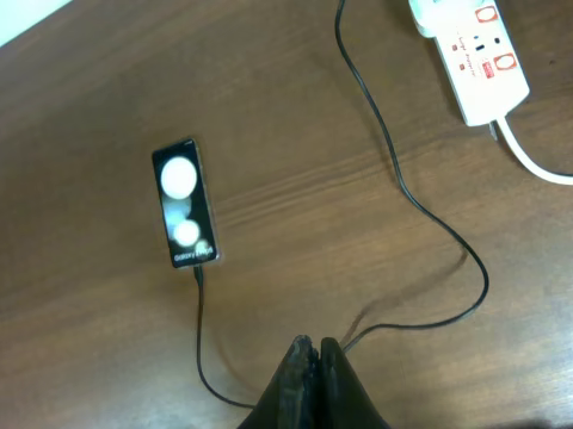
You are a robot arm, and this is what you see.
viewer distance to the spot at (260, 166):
49.7 cm.
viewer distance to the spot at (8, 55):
66.8 cm.
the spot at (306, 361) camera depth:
8.1 cm.
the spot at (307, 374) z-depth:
7.8 cm.
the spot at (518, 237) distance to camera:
38.6 cm.
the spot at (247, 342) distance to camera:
49.5 cm.
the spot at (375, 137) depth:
44.5 cm.
